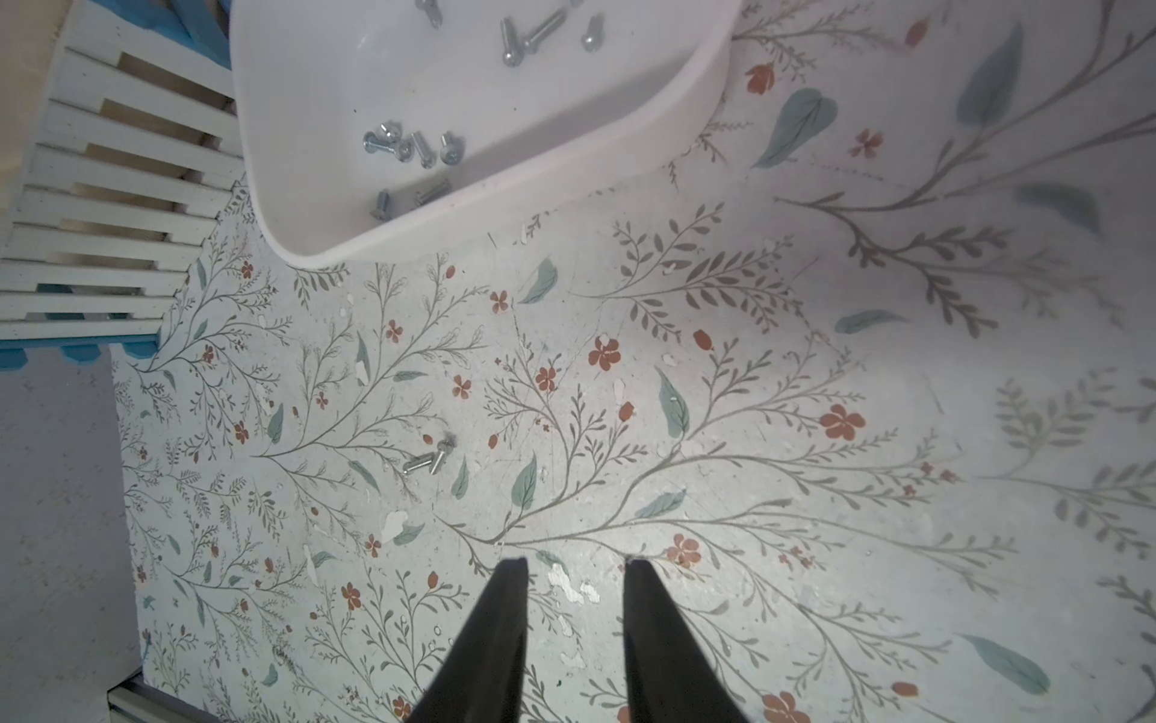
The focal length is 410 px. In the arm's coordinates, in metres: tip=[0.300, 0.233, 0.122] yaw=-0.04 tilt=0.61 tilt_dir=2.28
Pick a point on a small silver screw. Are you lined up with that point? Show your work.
Small silver screw: at (451, 146)
Where the gripper would land, going straight down: (675, 460)
Error right in the image ~ -0.123 m
Error up in the image ~ 0.156 m
Image right, in the arm's axes = (cos(yaw), sin(yaw)) = (cos(-0.04), sin(-0.04)) = (0.999, -0.040)
Image up, in the arm's axes = (-sin(yaw), cos(yaw)) = (0.040, 0.999)
Move = error right * image right + error up * image up = -0.123 * (0.999, -0.040) + 0.156 * (0.040, 0.999) = (-0.117, 0.161) m
Target = tip + move = (0.300, 0.233) + (-0.117, 0.161) = (0.183, 0.394) m
Distance to move = sqrt((-0.117)**2 + 0.161**2) = 0.199 m
Lined up (within 0.02 m)? 0.199 >= 0.02, so no
